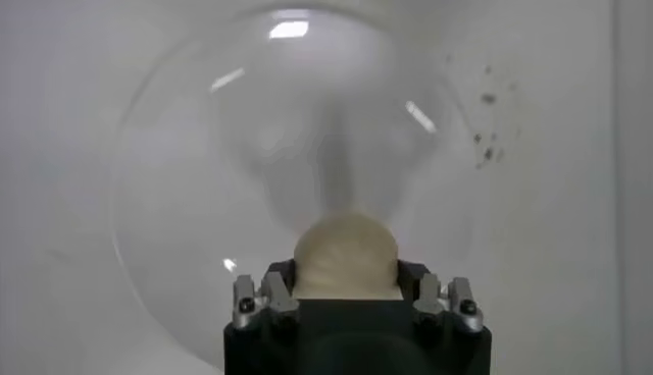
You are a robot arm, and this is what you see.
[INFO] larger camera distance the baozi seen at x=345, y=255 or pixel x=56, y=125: pixel x=56, y=125
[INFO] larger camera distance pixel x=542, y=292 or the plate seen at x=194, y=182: pixel x=542, y=292
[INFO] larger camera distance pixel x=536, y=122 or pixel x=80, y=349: pixel x=536, y=122
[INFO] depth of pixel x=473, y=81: 13.2 inches
